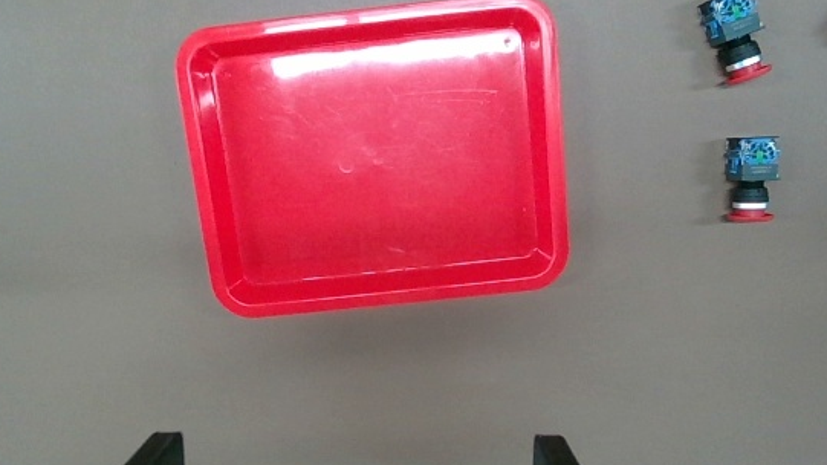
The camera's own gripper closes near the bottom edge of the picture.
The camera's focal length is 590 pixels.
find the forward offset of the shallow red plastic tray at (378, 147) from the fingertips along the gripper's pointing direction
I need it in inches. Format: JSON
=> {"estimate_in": 15.7}
